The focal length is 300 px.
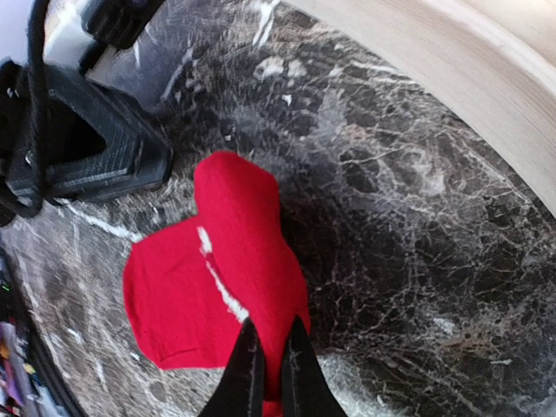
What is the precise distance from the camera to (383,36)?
0.088m

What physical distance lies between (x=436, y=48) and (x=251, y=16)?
0.118m

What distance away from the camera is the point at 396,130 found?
0.105 meters

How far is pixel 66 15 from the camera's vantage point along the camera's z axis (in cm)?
11.8

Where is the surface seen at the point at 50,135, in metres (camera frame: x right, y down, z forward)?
(-0.102, -0.035, 0.111)

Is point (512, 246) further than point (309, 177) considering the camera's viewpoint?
No

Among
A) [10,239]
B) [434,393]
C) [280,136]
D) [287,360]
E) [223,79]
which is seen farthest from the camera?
[10,239]

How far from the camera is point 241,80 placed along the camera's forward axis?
144 millimetres

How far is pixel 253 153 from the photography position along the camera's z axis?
136 mm

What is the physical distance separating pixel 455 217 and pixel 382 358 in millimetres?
60

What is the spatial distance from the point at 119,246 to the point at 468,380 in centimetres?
20.8

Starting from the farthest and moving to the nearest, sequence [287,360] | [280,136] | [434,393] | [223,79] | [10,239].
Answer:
[10,239]
[223,79]
[280,136]
[434,393]
[287,360]

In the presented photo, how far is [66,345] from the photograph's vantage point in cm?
22.9

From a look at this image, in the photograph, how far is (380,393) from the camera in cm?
9.8

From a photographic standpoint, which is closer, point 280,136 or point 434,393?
point 434,393

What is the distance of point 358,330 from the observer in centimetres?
10.6

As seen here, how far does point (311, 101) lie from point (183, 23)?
0.412ft

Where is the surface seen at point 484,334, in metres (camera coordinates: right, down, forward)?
(0.078, 0.046, 0.082)

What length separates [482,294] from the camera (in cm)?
8.5

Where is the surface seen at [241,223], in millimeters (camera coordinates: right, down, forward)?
(-8, 4, 83)

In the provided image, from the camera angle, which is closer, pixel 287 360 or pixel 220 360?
pixel 287 360

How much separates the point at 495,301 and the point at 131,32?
0.701 feet

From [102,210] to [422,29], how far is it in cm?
21.9
